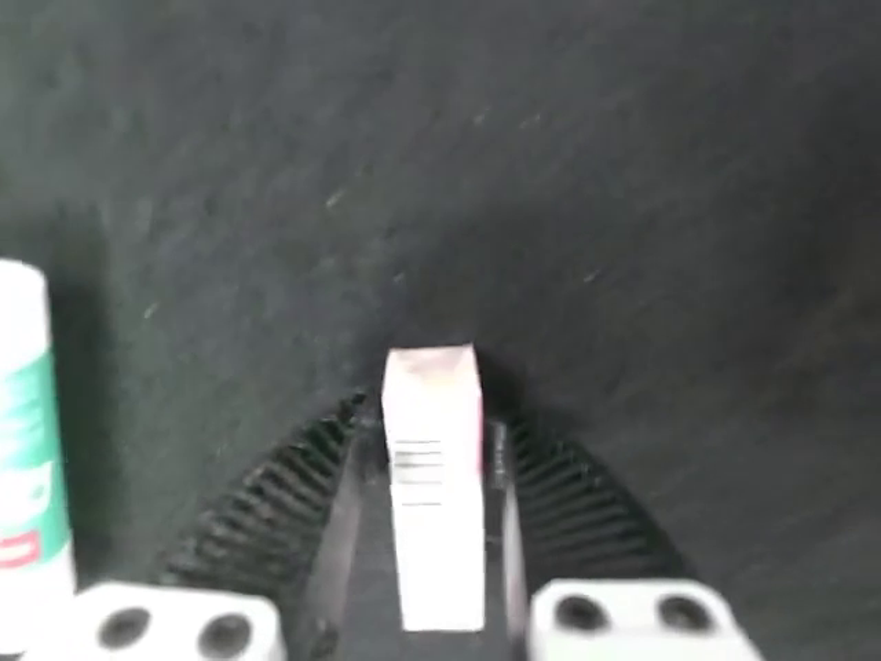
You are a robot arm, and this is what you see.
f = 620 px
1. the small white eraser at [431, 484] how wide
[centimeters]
1.7
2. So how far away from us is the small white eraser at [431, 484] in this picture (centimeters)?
11.8
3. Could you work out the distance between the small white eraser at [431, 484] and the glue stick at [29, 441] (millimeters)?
76
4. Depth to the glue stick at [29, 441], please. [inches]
4.6
